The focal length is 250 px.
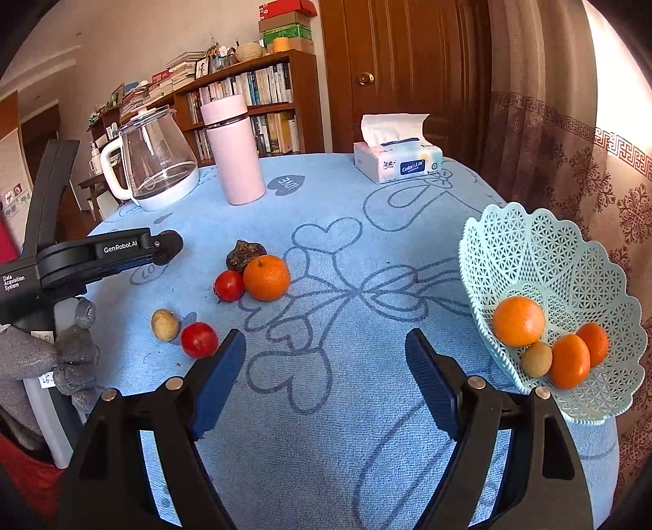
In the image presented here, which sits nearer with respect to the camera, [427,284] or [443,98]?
[427,284]

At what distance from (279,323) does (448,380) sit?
0.467 ft

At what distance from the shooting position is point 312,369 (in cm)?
15.9

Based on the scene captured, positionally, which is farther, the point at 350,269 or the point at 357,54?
the point at 357,54

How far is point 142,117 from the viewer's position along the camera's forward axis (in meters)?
0.293

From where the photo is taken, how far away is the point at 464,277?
5.58 inches

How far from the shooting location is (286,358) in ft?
0.549

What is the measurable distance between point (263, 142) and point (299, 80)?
39.8cm

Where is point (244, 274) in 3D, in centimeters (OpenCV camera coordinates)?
(-6.6, 0.6, 20.1)

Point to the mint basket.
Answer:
(542, 252)

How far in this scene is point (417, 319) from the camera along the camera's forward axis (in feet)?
0.592

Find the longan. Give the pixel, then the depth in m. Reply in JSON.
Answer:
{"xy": [164, 324], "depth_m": 0.173}

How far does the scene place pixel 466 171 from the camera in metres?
0.378

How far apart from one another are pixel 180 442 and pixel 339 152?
1368 millimetres

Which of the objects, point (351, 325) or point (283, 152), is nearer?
point (351, 325)

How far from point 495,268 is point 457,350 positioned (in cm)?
9.1

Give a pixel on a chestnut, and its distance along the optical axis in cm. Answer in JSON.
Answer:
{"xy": [245, 255], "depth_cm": 22.0}

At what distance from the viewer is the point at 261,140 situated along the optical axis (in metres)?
1.166

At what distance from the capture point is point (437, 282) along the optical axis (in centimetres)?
20.6

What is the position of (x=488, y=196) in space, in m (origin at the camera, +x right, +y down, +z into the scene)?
(0.253, -0.108, 0.312)
